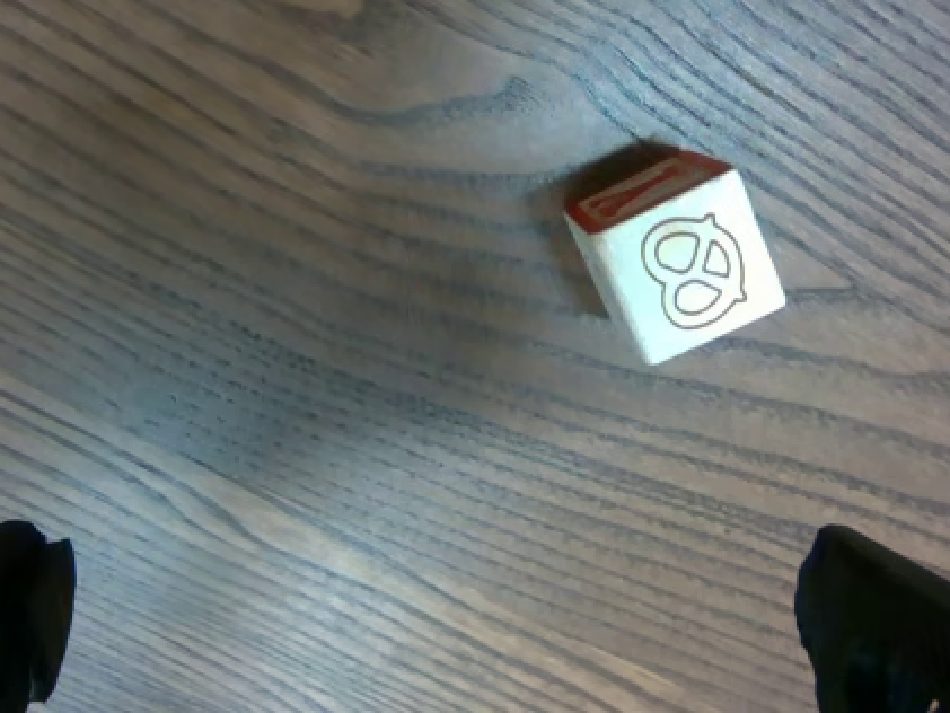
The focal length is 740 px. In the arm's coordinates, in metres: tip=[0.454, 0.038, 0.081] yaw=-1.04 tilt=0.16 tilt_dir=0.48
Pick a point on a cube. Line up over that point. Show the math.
Cube: at (664, 229)
Where the gripper would land: (403, 343)
Offset right in the picture ≈ 0.049 m
Offset up in the picture ≈ 0.034 m
Picture right, in the arm's axes = (cos(yaw), sin(yaw)) = (cos(-1.04), sin(-1.04)) = (0.506, -0.862)
Picture up, in the arm's axes = (-sin(yaw), cos(yaw)) = (0.862, 0.506)
Move = offset right × picture right + offset up × picture up = 0.049 × (0.506, -0.862) + 0.034 × (0.862, 0.506) = (0.054, -0.025) m
Goal = tip + move = (0.454, 0.038) + (0.054, -0.025) = (0.508, 0.013) m
Distance to move = √(0.054² + (-0.025)²) = 0.060 m
Lined up already (within 0.02 m)? 0.060 ≥ 0.02, so no
